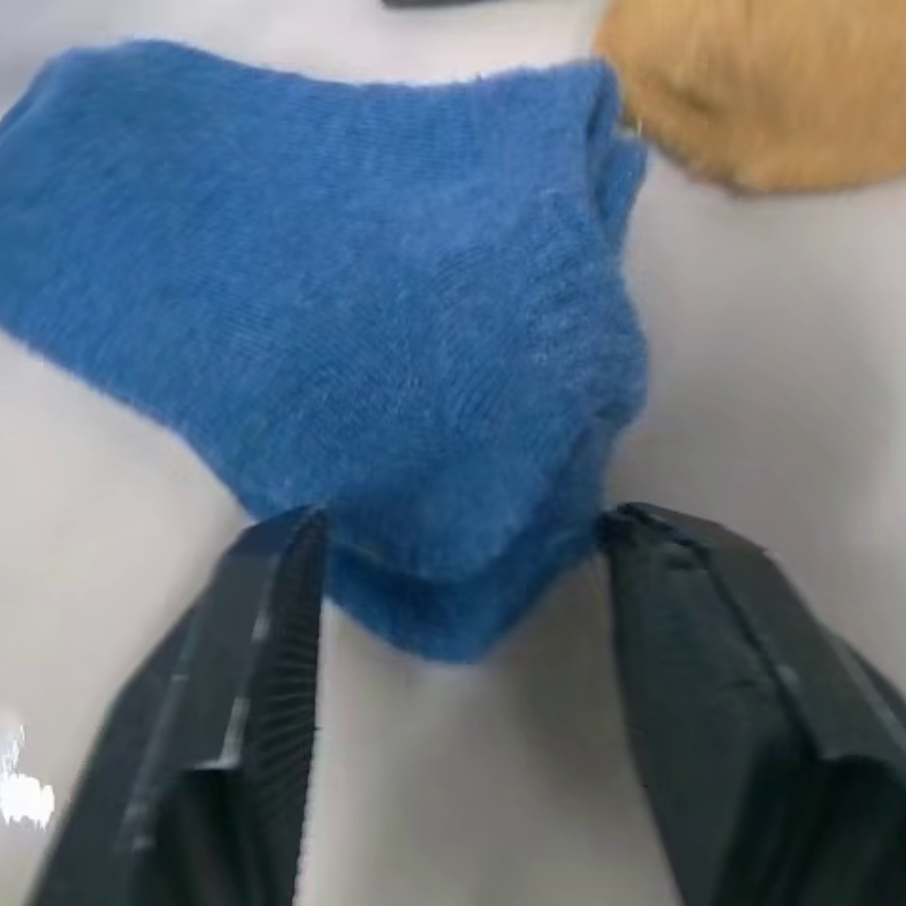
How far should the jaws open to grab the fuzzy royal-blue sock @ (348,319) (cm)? around 8.9 centimeters
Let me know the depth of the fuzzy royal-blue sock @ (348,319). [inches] around 4.6 inches
